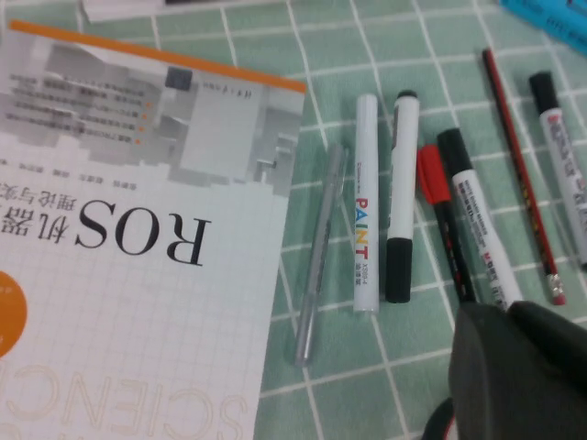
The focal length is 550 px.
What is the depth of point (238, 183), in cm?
32.8
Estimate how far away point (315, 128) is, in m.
0.368
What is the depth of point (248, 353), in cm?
29.6
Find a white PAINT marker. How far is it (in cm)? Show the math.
Position in the image: (366, 206)
Edges: (355, 203), (378, 203)
Size in the image = 378 - 355 = 23 px
Real size: about 1.4 cm
Depth = focal length * real size / size in the image = 550 * 1.4 / 23 = 33.5 cm
